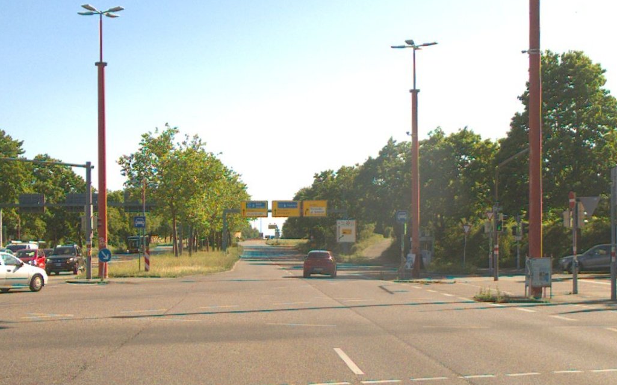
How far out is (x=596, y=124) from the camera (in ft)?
213

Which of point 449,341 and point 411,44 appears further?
point 411,44

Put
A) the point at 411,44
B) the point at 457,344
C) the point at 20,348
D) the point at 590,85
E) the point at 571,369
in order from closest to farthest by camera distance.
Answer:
the point at 571,369, the point at 20,348, the point at 457,344, the point at 411,44, the point at 590,85

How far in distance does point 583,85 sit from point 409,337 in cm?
5248

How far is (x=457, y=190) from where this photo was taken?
77.0m

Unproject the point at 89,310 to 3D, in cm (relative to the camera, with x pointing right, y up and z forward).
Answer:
(-546, -278, 2386)

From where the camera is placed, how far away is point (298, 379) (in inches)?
463

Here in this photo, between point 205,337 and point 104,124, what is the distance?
3244 cm

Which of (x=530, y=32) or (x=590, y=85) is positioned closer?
(x=530, y=32)

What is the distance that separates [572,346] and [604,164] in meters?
50.5

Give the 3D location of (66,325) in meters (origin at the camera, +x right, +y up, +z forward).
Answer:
(-4.84, -2.52, 19.13)

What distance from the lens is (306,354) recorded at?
14.4 metres

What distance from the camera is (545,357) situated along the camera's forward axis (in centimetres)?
1439

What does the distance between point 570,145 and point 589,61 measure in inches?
301

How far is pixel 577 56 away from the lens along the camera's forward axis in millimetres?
69439

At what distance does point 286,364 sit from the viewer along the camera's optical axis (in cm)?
1315

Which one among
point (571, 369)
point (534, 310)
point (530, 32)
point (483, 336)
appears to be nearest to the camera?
point (571, 369)

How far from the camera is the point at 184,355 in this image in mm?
13920

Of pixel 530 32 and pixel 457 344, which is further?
pixel 530 32

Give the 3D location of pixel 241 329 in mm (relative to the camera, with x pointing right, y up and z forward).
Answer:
(-1269, -2498, 18367)

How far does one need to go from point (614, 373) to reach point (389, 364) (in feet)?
9.48

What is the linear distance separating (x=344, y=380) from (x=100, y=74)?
38129 mm

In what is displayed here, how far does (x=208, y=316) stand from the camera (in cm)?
2173
